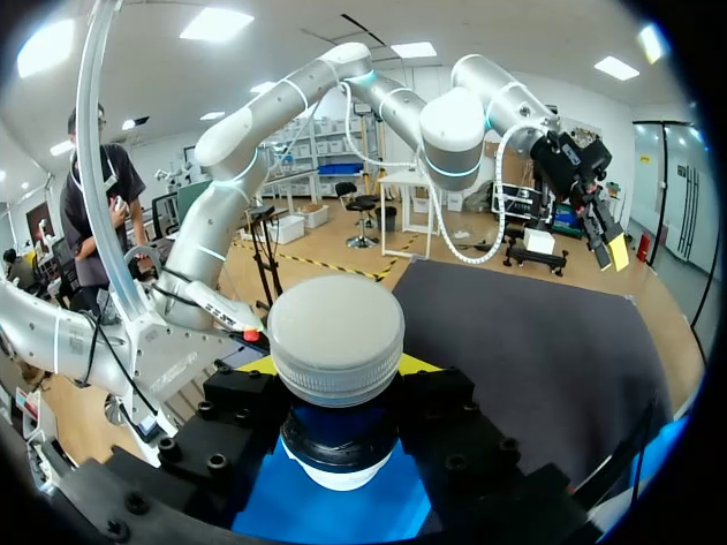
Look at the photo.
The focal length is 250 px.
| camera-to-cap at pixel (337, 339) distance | 6.8 cm |
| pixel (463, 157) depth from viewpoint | 30.4 cm |
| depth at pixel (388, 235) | 273.5 cm |
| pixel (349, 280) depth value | 8.6 cm |
